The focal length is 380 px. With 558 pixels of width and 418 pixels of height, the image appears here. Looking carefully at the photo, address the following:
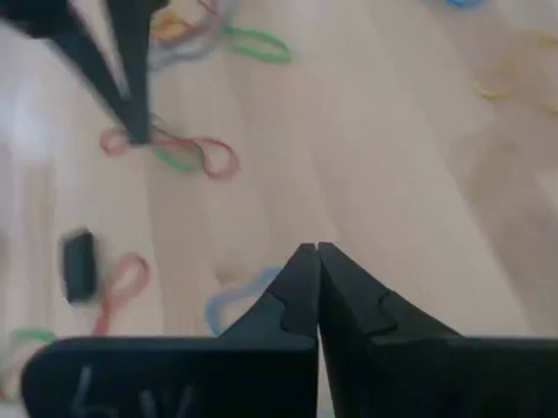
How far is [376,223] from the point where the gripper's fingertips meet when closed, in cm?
17.1

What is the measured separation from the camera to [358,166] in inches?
11.37

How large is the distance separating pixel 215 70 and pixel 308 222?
0.182m

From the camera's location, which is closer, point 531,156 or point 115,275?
point 531,156

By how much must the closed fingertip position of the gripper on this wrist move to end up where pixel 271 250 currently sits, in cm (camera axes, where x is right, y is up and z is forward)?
(-1.5, -1.3, 16.8)

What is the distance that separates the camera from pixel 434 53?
12.30 inches

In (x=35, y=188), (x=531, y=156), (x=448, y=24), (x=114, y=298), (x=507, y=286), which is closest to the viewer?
(x=507, y=286)

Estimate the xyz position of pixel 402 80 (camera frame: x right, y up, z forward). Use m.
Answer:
(0.102, 0.106, 0.309)

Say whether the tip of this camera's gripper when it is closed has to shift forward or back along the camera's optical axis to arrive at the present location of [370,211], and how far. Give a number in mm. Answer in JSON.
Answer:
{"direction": "forward", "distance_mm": 164}

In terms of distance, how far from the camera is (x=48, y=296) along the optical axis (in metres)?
0.303

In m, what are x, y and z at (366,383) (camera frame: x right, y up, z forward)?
(0.014, -0.029, 0.061)

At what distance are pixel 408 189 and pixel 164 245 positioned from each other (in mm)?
192

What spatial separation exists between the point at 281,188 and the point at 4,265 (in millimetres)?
254

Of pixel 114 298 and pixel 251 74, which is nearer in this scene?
pixel 114 298

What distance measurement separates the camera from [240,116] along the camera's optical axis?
33.0 centimetres

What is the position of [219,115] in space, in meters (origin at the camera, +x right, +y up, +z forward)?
(-0.054, 0.084, 0.336)

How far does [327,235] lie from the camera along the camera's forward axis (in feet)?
0.898

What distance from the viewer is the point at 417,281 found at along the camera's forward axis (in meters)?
0.249

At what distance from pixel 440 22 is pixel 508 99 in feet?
0.311

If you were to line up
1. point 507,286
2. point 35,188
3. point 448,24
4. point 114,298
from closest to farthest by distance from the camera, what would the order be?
point 507,286
point 114,298
point 448,24
point 35,188

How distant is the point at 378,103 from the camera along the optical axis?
1.004 feet

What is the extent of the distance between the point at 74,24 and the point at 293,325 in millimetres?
161

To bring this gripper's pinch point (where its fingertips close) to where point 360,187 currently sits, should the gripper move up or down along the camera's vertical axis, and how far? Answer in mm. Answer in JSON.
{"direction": "up", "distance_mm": 33}

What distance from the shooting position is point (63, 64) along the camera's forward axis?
0.410 m

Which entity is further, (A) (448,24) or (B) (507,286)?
(A) (448,24)

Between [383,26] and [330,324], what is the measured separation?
0.327 meters

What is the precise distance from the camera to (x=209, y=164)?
1.044 feet
